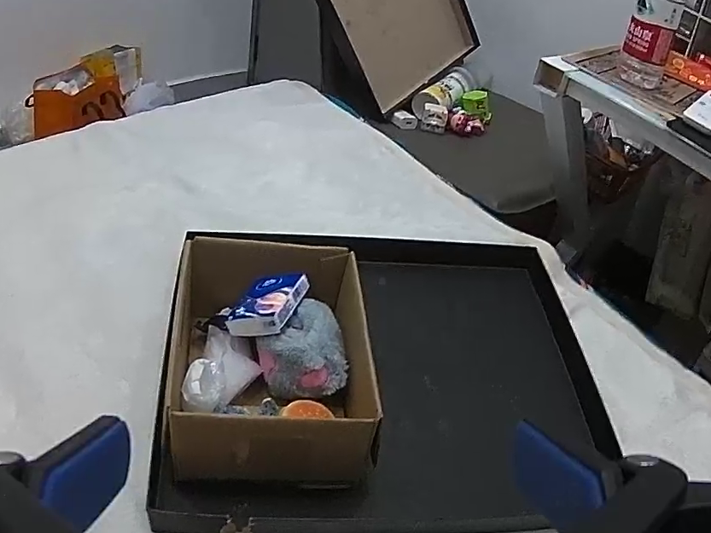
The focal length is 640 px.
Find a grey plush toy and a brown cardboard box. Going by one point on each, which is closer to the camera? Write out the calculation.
Grey plush toy: pixel (300, 363), depth ≈ 51.0 cm
Brown cardboard box: pixel (211, 448), depth ≈ 44.0 cm
Comparison: 44.0 < 51.0
Closer: brown cardboard box
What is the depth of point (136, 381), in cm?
56.3
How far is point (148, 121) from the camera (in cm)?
95.6
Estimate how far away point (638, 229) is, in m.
1.149
